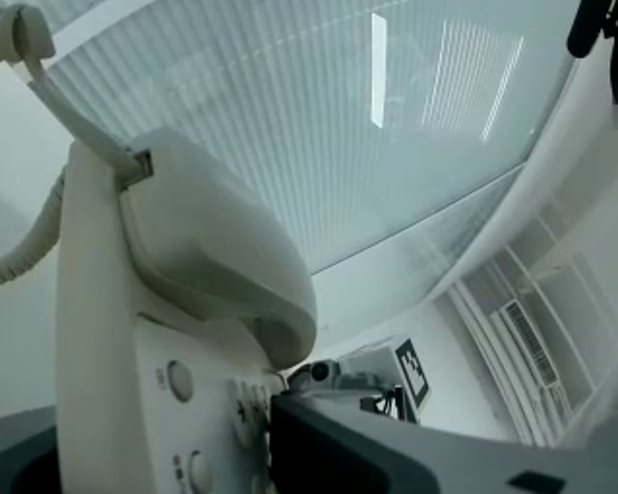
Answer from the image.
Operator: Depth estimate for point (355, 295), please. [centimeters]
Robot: 179 centimeters
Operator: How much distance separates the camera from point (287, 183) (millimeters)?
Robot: 730 millimeters
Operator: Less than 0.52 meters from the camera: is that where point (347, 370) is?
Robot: Yes
